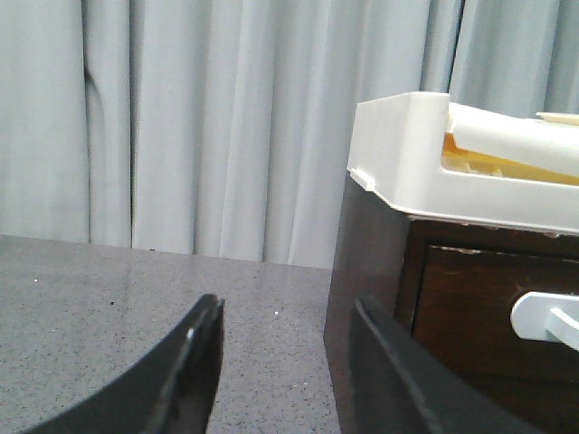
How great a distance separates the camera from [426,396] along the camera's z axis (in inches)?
2.64

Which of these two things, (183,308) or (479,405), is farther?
(183,308)

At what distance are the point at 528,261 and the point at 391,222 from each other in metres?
0.082

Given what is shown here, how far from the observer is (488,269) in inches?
10.43

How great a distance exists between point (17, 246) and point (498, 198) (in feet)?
2.459

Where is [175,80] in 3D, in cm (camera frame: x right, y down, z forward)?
(-18.7, -19.4, 73.4)

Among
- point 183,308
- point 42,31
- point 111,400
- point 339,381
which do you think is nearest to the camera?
point 111,400

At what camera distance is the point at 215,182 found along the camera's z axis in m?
0.778

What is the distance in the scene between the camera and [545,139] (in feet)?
0.871

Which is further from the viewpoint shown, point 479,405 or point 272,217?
point 272,217

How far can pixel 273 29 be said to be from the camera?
72.7 cm

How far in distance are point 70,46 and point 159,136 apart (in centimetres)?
19.7

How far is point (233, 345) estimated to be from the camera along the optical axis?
50.8 cm

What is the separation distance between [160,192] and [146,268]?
13.5cm

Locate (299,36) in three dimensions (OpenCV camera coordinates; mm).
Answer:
(17, -272, 748)

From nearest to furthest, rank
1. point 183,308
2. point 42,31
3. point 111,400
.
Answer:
1. point 111,400
2. point 183,308
3. point 42,31

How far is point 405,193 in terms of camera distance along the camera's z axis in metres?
0.272

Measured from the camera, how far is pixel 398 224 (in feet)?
0.910

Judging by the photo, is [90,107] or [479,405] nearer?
[479,405]

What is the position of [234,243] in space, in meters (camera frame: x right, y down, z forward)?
(-0.097, 0.078, 0.784)

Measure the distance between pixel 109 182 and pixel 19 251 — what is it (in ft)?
0.574

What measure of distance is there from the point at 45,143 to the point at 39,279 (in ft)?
0.834

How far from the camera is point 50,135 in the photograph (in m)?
0.754
